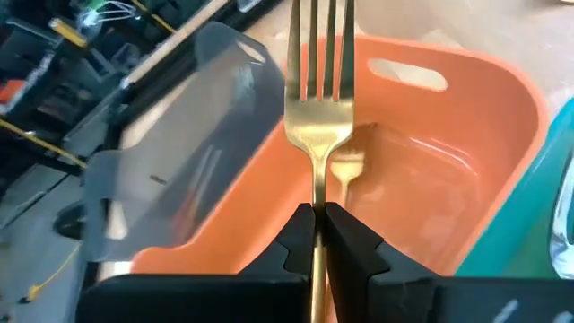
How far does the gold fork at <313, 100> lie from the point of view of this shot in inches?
around 4.2 inches
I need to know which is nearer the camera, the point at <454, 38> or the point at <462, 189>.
the point at <462, 189>
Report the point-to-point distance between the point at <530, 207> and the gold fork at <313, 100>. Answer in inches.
around 4.9 inches
